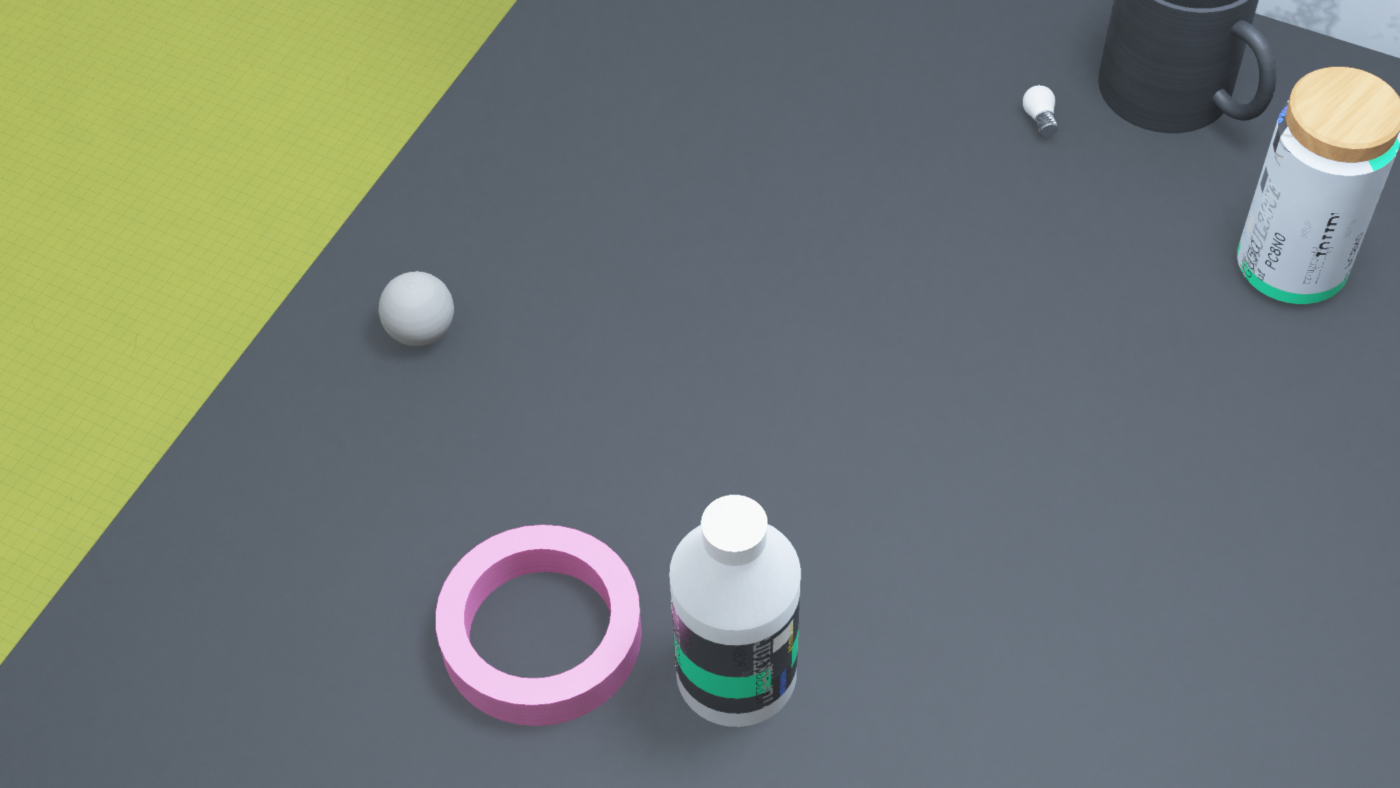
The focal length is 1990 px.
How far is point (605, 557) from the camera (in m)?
1.042
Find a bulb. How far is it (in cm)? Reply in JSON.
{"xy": [1041, 109], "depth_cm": 123.0}
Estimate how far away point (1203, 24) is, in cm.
116.2
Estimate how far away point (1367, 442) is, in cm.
110.2
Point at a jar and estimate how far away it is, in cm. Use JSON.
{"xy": [1320, 184], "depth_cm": 107.0}
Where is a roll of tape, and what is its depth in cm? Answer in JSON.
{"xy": [515, 562], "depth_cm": 105.2}
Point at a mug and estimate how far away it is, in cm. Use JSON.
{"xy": [1182, 62], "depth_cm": 118.7}
